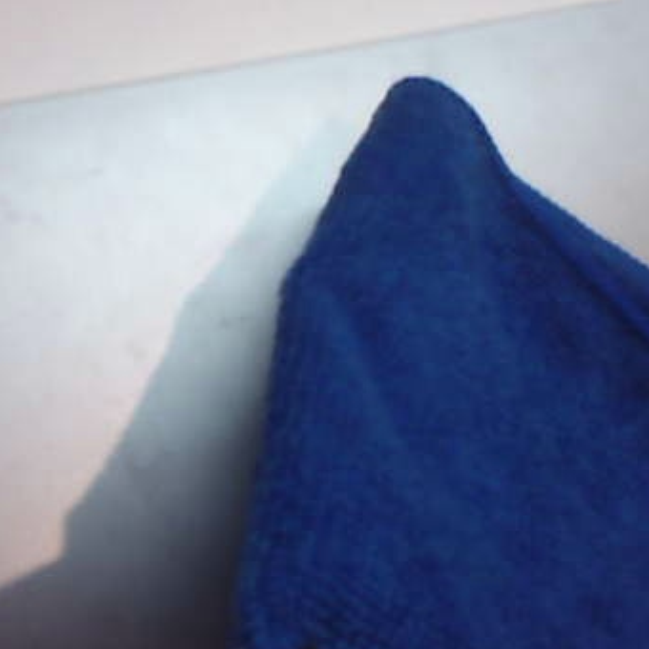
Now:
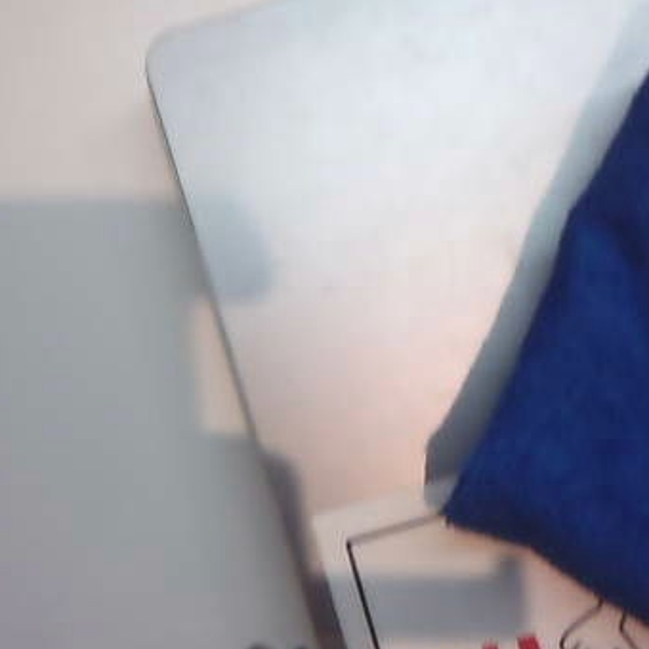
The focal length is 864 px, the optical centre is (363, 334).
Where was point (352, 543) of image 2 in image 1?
out of view
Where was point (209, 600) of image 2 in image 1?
out of view
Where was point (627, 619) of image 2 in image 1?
out of view
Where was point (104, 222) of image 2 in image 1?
out of view
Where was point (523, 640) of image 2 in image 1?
out of view
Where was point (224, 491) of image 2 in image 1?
out of view
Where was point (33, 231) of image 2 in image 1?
out of view
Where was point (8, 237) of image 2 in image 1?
out of view
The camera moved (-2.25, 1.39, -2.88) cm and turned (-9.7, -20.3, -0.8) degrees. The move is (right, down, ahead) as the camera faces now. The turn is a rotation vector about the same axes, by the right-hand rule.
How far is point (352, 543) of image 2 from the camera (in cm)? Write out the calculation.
Same point in image 1: out of view, so can't triangulate
Depth by eye ≈ 21.4 cm
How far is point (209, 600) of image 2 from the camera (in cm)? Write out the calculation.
Same point in image 1: out of view, so can't triangulate
Depth by eye ≈ 23.5 cm
